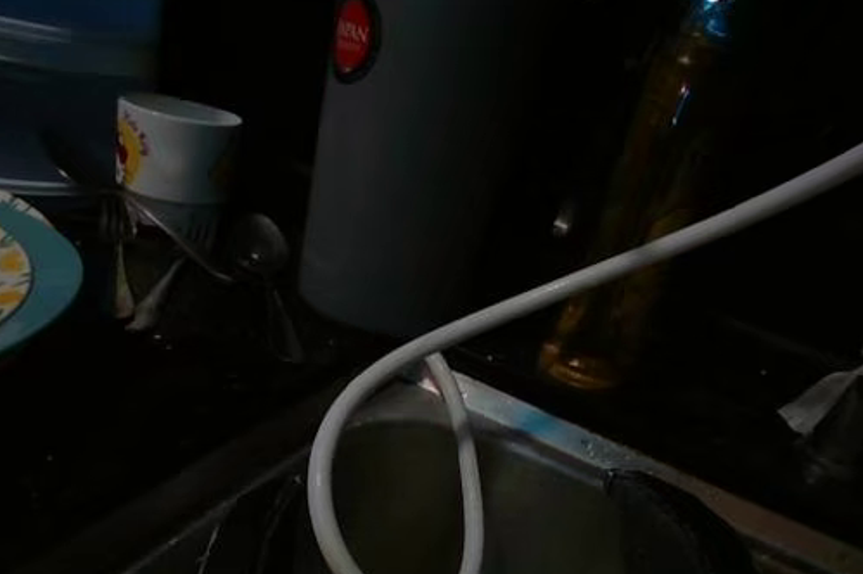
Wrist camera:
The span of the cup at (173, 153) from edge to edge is 7.6 cm.
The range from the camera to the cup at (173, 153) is 46.7 cm.
